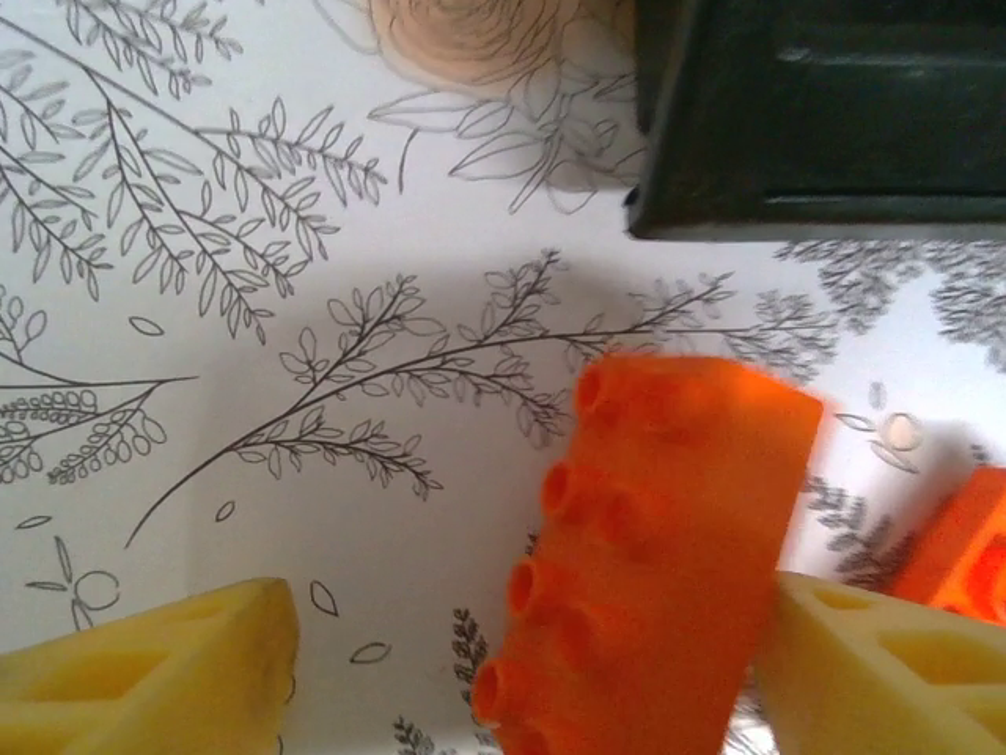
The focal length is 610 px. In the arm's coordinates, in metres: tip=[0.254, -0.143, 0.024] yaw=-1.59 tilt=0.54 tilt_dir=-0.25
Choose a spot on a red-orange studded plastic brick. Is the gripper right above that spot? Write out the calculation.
Red-orange studded plastic brick: pixel (660, 535)
Where the gripper would land: (520, 602)
Offset right in the picture ≈ 0.016 m
Offset up in the picture ≈ 0.013 m
Picture right, in the arm's axes = (cos(yaw), sin(yaw)) = (cos(-1.59), sin(-1.59)) = (-0.019, -1.000)
Picture up, in the arm's axes = (-sin(yaw), cos(yaw)) = (1.000, -0.019)
Move = offset right × picture right + offset up × picture up = 0.016 × (-0.019, -1.000) + 0.013 × (1.000, -0.019) = (0.013, -0.016) m
New position = tip + move = (0.254, -0.143) + (0.013, -0.016) = (0.267, -0.159) m
Length of the move = √(0.013² + (-0.016)²) = 0.021 m
Lined up (within 0.02 m)? 0.021 ≥ 0.02, so no
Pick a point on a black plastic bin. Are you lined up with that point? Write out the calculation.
Black plastic bin: pixel (818, 110)
Where the gripper would land: (520, 602)
Offset right in the picture ≈ 0.034 m
Offset up in the picture ≈ 0.065 m
Picture right, in the arm's axes = (cos(yaw), sin(yaw)) = (cos(-1.59), sin(-1.59)) = (-0.019, -1.000)
Picture up, in the arm's axes = (-sin(yaw), cos(yaw)) = (1.000, -0.019)
Move = offset right × picture right + offset up × picture up = 0.034 × (-0.019, -1.000) + 0.065 × (1.000, -0.019) = (0.064, -0.035) m
New position = tip + move = (0.254, -0.143) + (0.064, -0.035) = (0.318, -0.178) m
Length of the move = √(0.064² + (-0.035)²) = 0.073 m
Lined up (within 0.02 m)? 0.073 ≥ 0.02, so no
